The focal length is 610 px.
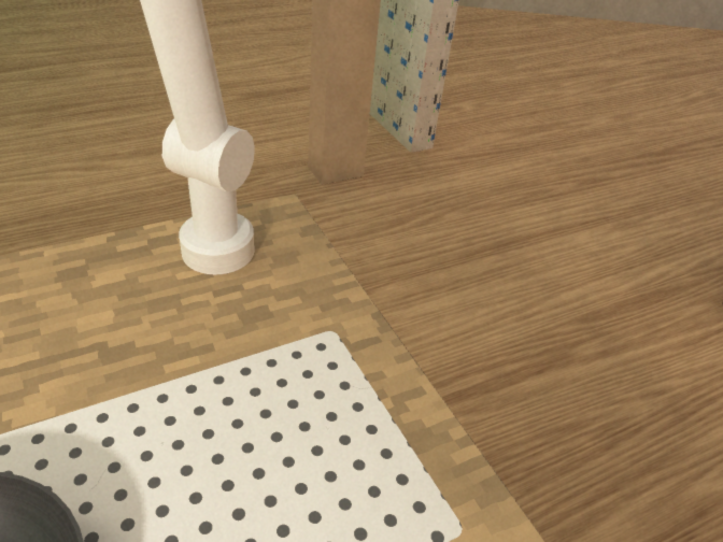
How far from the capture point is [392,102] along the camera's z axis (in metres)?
2.193

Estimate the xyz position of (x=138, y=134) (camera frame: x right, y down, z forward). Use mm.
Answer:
(-793, -484, 2121)

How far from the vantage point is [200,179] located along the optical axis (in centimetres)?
58.7

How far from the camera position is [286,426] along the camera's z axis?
52.0 centimetres

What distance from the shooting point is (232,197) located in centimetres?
62.7

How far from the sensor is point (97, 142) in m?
2.062

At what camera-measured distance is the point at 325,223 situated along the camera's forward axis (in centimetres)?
181.2

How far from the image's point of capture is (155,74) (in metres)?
2.508

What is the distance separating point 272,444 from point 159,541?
11.3 cm

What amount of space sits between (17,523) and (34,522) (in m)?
0.014

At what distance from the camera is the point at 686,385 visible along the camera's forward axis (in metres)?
1.446

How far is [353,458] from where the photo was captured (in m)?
0.502

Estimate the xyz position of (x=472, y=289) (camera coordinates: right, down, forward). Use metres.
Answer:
(0.294, 0.050, 1.638)

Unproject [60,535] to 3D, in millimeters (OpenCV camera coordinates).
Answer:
(-206, 181, 406)
